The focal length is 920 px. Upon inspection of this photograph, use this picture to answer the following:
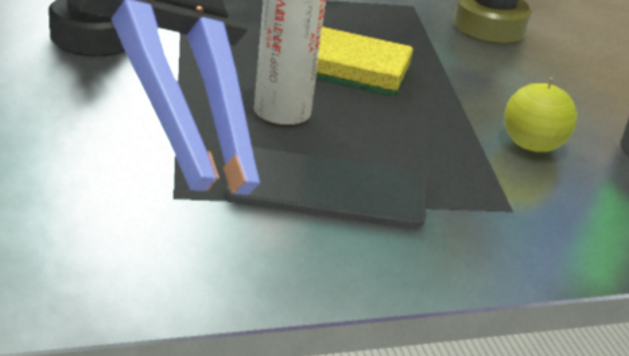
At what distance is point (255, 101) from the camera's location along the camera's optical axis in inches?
33.17

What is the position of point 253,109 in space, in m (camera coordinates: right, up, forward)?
(-0.057, 0.063, 0.858)

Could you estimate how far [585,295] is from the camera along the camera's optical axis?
2.226ft

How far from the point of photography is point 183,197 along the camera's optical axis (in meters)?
0.725

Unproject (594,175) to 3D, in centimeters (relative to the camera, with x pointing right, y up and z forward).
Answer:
(25.1, 0.2, 82.8)

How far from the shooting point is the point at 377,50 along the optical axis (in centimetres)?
94.1

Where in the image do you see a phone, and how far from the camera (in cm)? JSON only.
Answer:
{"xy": [337, 189], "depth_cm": 74.5}

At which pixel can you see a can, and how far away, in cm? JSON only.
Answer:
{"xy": [290, 45], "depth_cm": 79.0}

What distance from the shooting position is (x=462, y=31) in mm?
1062

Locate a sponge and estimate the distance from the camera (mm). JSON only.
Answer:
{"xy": [362, 62], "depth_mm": 913}

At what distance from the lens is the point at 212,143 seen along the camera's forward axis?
79.9 centimetres

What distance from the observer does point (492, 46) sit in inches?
41.23

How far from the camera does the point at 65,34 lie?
35.47 inches
